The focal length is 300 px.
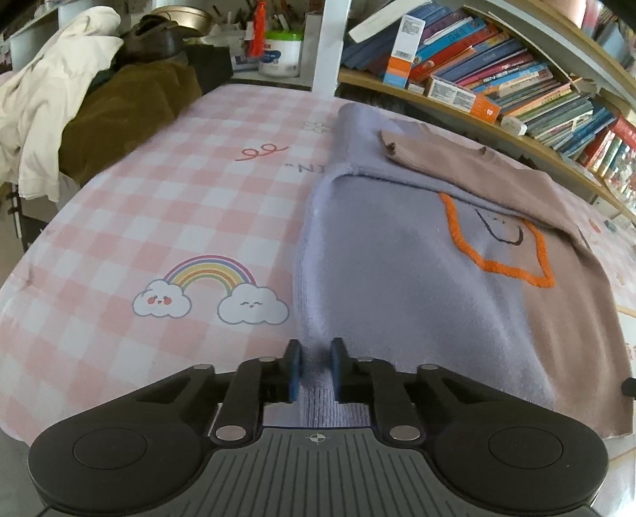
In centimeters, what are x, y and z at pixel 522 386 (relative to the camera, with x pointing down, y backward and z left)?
(7.5, -15.4, -13.6)

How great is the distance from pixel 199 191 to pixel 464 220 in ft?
0.824

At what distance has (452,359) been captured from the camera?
15.9 cm

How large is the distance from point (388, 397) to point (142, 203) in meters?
0.257

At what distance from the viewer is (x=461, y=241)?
9.52 inches

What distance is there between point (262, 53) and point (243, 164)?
1.097 ft

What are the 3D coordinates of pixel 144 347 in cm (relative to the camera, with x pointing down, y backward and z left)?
(4.5, -15.4, 10.6)

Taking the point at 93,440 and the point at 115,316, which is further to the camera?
the point at 115,316

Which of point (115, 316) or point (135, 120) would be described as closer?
point (115, 316)

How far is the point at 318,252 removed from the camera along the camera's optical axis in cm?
20.6

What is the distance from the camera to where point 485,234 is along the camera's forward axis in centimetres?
25.6

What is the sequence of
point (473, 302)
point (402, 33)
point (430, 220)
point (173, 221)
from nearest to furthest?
point (473, 302), point (173, 221), point (430, 220), point (402, 33)

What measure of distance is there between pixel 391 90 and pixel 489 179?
0.866 ft

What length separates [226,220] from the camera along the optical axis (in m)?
0.229

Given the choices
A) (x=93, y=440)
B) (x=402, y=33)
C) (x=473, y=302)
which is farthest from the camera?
(x=402, y=33)

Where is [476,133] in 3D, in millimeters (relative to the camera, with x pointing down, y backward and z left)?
(-375, -647, -420)

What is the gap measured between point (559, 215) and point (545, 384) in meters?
0.262

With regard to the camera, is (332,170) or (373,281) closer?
(373,281)

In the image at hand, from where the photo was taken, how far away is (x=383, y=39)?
0.413 m

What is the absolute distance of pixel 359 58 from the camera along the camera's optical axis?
1.520 feet

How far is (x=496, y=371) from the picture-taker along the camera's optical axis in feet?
0.522

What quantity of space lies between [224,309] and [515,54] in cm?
65.3

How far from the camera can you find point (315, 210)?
225mm
